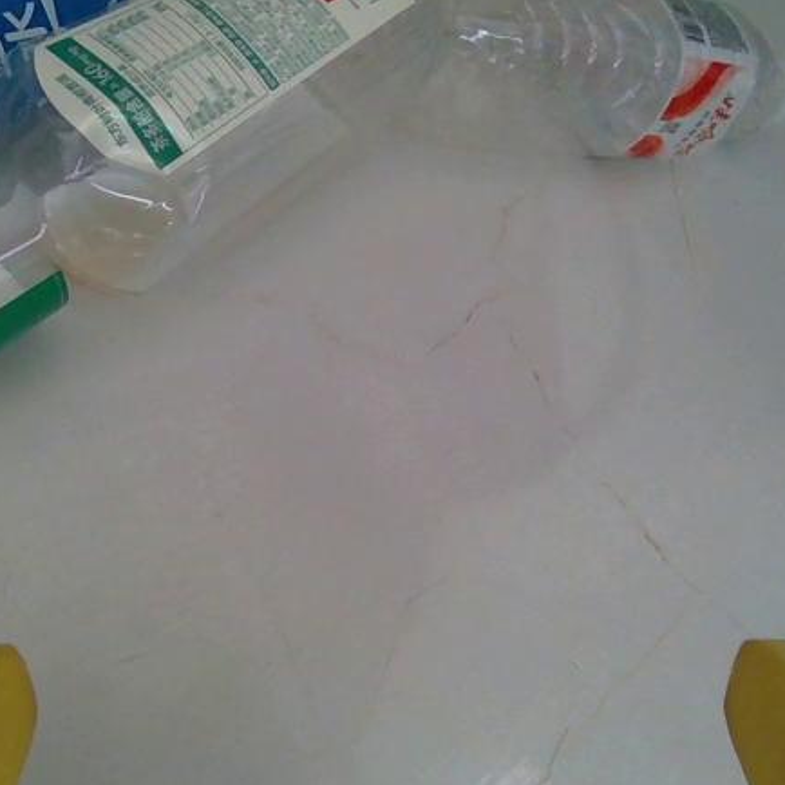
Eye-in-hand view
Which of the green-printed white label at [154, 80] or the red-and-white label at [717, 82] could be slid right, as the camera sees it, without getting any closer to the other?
The red-and-white label
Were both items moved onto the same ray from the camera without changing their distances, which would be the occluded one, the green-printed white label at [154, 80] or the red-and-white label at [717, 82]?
The red-and-white label
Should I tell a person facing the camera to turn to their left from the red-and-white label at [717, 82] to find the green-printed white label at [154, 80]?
No
